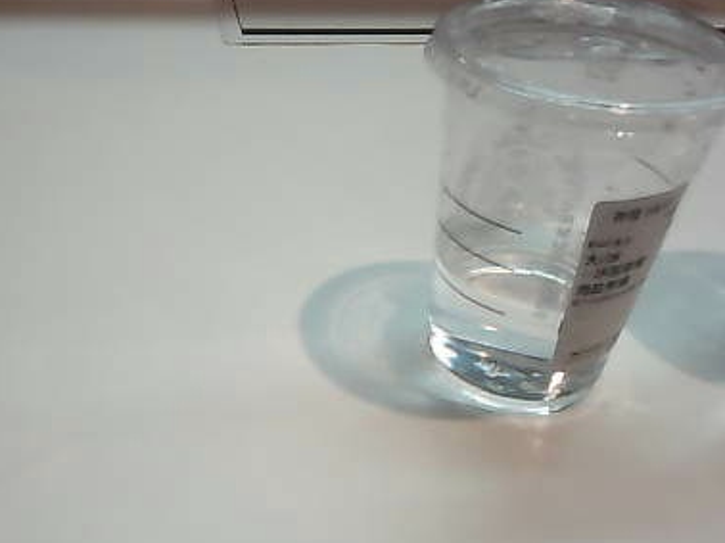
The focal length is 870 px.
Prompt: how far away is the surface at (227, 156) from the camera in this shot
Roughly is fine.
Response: about 47 centimeters

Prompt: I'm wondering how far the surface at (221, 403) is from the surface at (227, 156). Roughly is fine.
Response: about 20 centimeters

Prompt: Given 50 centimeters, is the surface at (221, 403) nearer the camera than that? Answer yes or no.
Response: yes

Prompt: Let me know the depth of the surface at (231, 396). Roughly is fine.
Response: about 31 centimeters

